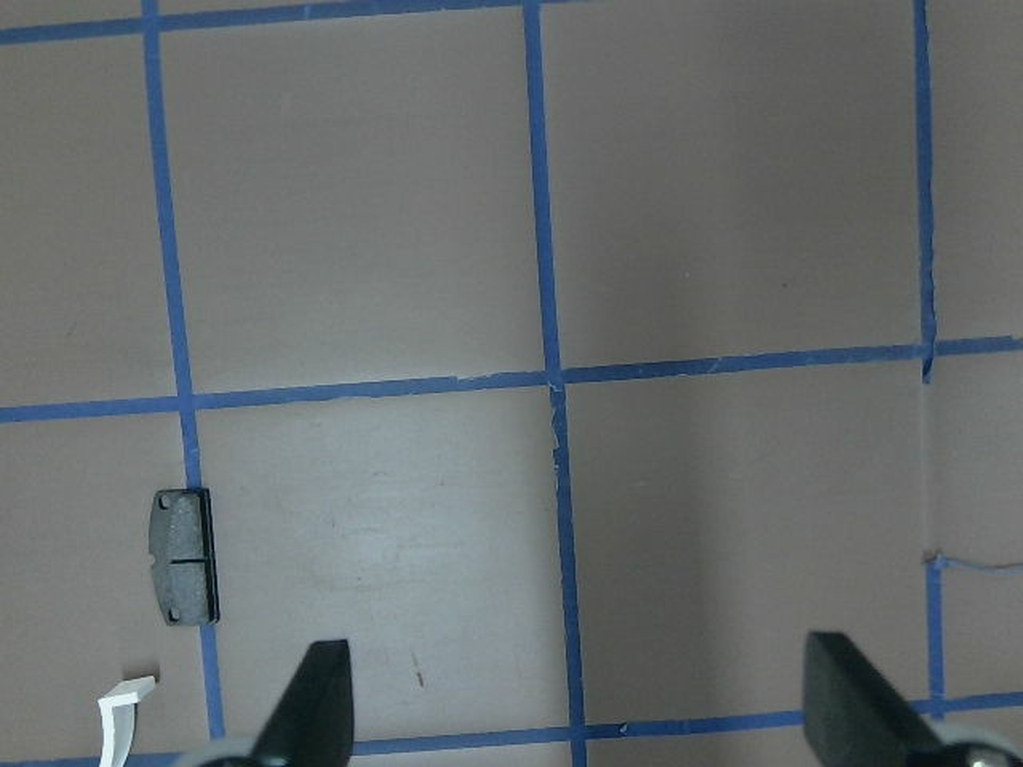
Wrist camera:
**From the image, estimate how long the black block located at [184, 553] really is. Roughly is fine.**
Approx. 9 centimeters.

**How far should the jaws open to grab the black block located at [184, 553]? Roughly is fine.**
Approx. 4 centimeters.

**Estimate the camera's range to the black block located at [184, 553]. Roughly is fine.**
Approx. 48 centimeters.

